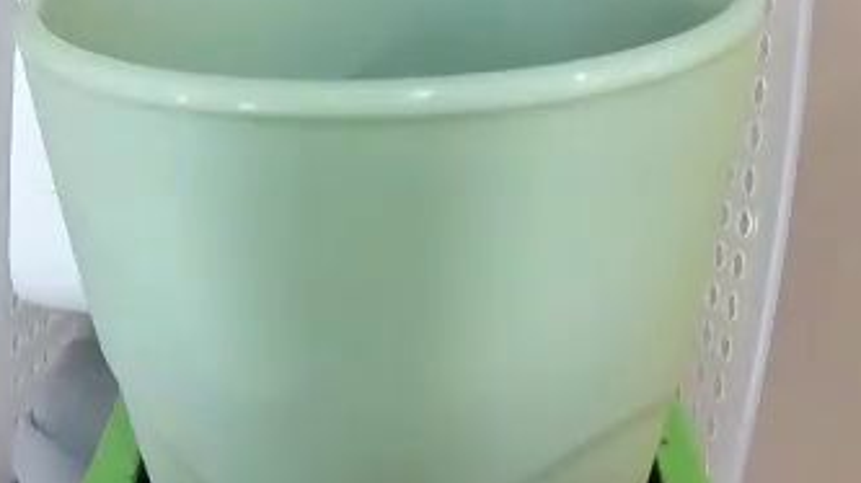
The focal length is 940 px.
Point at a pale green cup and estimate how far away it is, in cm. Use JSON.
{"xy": [389, 158], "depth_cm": 6.5}
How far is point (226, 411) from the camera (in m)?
0.082
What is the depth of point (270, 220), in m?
0.069
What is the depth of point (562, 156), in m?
0.066
